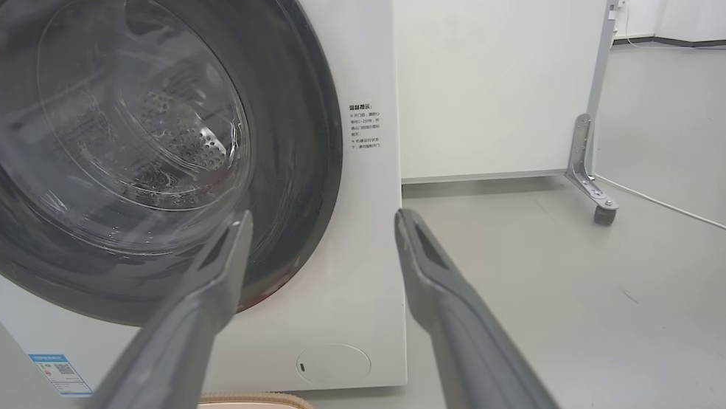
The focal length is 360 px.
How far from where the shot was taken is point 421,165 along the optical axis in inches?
45.25

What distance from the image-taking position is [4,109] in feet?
1.220

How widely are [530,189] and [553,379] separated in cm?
73.4

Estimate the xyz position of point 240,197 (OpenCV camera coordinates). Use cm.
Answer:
(-14.4, -0.8, 41.6)

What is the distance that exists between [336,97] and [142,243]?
1.028 ft

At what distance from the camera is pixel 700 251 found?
0.848m

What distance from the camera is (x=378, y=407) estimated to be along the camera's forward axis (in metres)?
0.585

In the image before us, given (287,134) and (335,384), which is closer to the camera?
(287,134)

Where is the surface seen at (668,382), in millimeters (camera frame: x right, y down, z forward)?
(482, 281, 580)

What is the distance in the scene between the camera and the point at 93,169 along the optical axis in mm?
438

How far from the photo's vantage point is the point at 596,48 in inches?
37.08

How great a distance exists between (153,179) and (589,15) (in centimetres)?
102.7

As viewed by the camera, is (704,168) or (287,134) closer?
(287,134)

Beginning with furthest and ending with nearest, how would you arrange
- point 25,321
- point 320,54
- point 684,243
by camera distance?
point 684,243, point 25,321, point 320,54

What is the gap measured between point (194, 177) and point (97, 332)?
284 millimetres

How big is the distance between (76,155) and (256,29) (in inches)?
11.76

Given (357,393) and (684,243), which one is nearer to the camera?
(357,393)

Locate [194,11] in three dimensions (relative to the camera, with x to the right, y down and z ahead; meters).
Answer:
(-0.154, -0.177, 0.321)

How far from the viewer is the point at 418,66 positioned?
0.998 m

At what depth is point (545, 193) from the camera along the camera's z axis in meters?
1.180

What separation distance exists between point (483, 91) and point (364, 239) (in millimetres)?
743

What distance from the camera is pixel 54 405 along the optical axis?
1.988ft

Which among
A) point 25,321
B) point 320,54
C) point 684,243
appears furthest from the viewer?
point 684,243
